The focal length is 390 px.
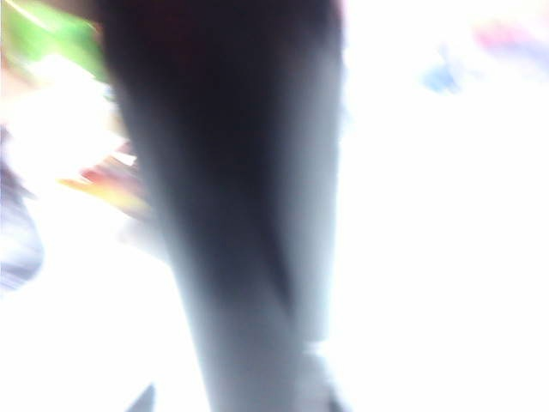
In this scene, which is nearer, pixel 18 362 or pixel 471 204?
pixel 18 362

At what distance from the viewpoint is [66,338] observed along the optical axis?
0.235m

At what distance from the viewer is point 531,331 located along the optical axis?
22.2 centimetres

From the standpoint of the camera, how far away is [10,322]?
246 millimetres

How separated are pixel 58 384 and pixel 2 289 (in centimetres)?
7.8

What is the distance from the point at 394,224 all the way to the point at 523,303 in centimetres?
10.2

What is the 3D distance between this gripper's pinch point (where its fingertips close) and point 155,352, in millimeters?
150

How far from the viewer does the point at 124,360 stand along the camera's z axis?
220 mm

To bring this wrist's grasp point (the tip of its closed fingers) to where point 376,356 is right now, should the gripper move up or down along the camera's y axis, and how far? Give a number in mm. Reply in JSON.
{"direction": "down", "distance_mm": 46}

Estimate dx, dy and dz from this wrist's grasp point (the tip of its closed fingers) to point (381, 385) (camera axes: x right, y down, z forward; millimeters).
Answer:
(61, 55, 104)

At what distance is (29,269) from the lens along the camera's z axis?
24.9 cm

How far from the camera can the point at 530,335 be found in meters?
0.221

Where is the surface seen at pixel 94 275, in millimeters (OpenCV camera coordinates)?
(-131, 51, 279)

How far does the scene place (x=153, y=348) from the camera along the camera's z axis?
22.6cm

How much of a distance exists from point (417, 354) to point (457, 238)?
11.5 cm

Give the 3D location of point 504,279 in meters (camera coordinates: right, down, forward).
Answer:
(0.148, 0.049, 0.257)

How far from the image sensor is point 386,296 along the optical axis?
25.0 centimetres

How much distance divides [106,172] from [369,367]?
8.88 inches

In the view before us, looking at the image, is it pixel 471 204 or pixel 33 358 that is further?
pixel 471 204

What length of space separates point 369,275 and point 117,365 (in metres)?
0.164

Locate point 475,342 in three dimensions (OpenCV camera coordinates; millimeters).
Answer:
(109, 77, 218)

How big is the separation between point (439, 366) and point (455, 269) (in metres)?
0.080

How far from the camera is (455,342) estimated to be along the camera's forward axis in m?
0.219

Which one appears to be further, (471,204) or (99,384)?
(471,204)

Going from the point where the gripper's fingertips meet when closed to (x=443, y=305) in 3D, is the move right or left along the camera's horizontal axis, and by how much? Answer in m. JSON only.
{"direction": "right", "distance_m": 0.110}
